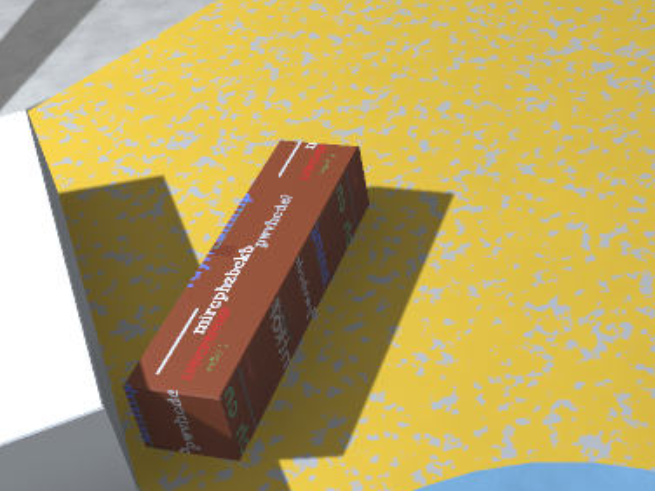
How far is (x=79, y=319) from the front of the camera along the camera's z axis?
0.52 meters

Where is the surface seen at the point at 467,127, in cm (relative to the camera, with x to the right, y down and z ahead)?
(8.1, -6.8, 68.7)

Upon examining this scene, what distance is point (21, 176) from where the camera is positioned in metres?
0.61

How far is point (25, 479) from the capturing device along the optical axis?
490 millimetres

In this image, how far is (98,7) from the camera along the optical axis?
2891 millimetres

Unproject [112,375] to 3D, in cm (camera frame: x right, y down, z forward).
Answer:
(-9.9, 6.0, 57.9)

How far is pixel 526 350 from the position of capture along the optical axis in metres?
0.54

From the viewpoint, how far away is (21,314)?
1.749ft

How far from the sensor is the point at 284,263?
55.8cm

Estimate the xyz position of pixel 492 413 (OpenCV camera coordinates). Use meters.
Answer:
(0.071, 0.073, 0.519)

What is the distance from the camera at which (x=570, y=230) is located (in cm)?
60.3

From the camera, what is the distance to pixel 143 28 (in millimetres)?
2778
